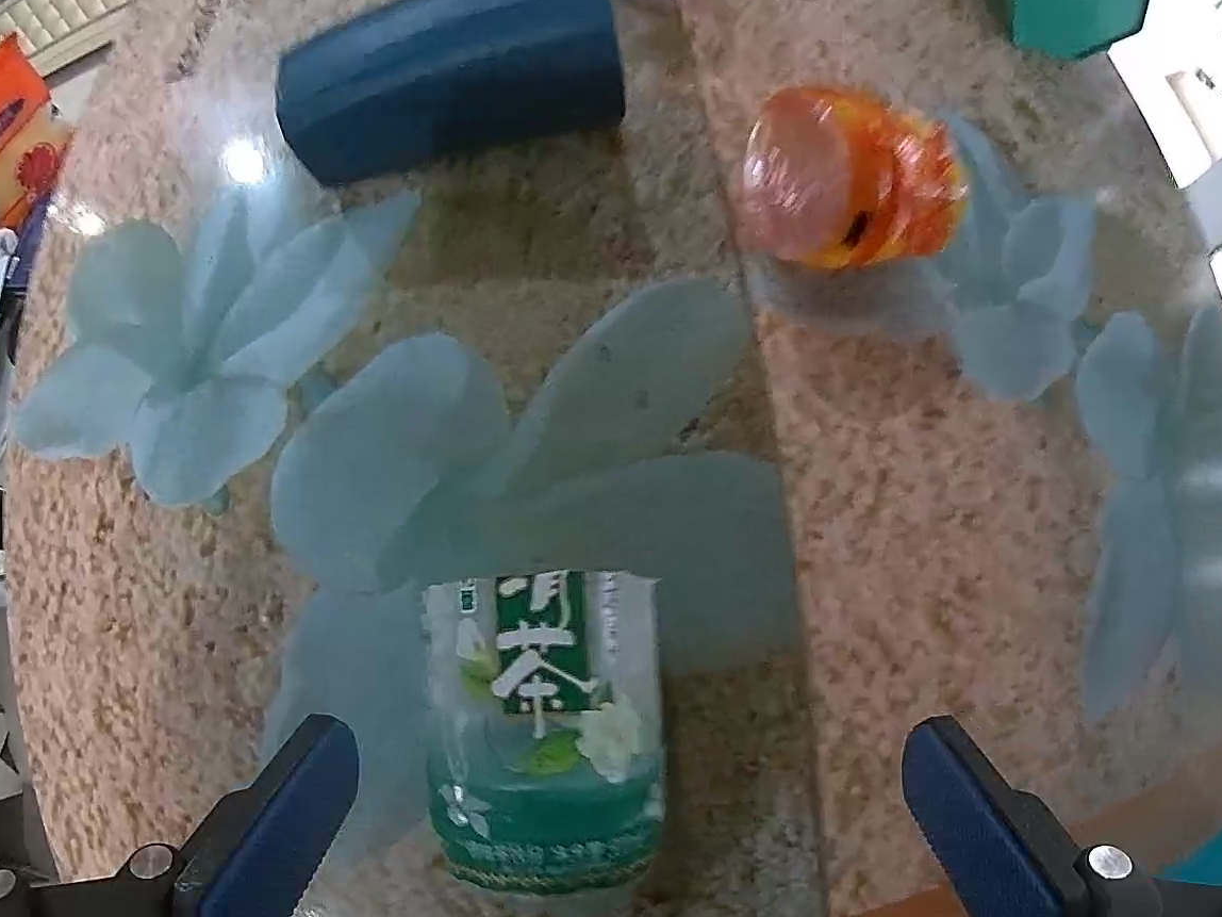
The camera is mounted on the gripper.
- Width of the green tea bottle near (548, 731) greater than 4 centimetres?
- yes
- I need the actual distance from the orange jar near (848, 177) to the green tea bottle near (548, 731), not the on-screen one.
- 16.9 centimetres
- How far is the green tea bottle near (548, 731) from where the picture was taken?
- 14.0 centimetres
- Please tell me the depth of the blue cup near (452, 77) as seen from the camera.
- 16.4 centimetres
